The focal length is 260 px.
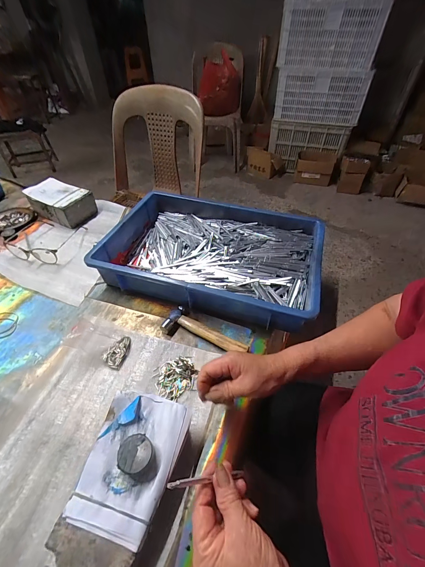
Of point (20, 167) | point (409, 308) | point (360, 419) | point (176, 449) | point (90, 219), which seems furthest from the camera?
point (20, 167)

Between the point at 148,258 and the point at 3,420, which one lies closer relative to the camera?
the point at 3,420

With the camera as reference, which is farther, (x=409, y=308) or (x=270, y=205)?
(x=270, y=205)

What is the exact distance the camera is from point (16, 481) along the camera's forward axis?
309mm

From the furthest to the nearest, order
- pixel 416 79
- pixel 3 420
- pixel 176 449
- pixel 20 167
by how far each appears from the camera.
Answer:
pixel 20 167 > pixel 416 79 > pixel 3 420 > pixel 176 449

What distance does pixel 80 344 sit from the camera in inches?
16.26

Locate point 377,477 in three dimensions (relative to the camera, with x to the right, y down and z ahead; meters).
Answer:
(0.136, 0.159, 0.213)

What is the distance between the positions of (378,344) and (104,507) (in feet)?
1.179

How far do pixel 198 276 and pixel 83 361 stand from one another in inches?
9.74

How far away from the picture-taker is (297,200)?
161.1 cm

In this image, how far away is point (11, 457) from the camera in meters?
0.323

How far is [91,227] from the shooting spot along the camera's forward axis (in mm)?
661

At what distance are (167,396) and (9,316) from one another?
342 millimetres

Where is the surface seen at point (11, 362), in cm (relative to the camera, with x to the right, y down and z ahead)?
(-32.7, 12.9, 42.1)

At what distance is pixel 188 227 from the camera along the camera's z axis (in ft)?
2.047

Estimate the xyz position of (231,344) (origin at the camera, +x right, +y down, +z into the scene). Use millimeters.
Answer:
(31, 102, 432)

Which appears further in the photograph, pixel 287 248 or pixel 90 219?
pixel 90 219

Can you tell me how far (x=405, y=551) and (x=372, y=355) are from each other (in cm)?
18.8

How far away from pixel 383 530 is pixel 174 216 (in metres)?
0.624

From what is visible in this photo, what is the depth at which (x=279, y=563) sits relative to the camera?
0.215 meters

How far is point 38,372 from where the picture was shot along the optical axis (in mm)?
411

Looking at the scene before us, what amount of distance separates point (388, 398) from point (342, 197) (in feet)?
5.395

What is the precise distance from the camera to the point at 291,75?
130.5 centimetres
